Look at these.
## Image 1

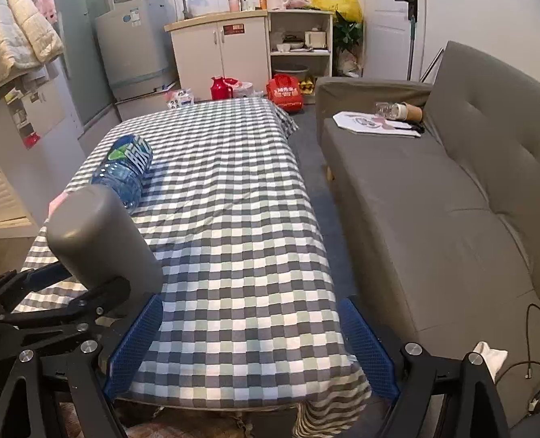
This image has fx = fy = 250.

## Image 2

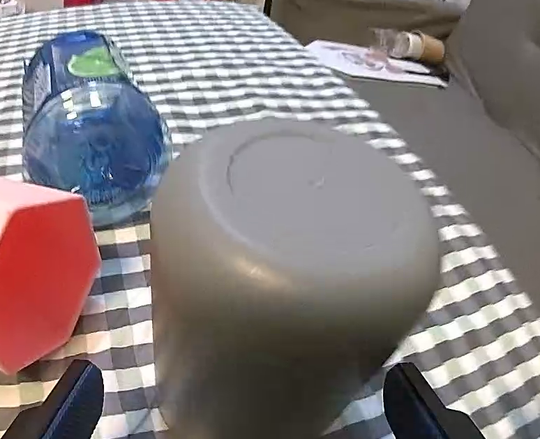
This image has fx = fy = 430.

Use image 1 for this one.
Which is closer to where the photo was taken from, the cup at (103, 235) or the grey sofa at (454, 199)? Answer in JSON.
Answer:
{"answer": "cup"}
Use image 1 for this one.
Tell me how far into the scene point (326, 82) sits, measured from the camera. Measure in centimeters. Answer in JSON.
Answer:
{"answer_cm": 89.5}
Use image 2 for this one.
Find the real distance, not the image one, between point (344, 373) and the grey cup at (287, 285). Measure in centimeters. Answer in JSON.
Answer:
{"answer_cm": 2.7}
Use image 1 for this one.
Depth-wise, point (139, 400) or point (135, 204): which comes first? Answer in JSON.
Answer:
{"answer": "point (139, 400)"}
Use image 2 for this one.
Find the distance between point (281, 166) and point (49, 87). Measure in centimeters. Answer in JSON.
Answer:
{"answer_cm": 14.2}
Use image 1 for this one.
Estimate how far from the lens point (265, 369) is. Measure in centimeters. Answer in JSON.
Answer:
{"answer_cm": 15.7}
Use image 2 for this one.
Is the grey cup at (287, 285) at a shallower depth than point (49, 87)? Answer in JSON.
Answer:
{"answer": true}
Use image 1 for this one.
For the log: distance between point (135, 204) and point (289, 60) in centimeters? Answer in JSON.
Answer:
{"answer_cm": 197.4}
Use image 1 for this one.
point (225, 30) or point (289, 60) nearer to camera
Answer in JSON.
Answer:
{"answer": "point (225, 30)"}
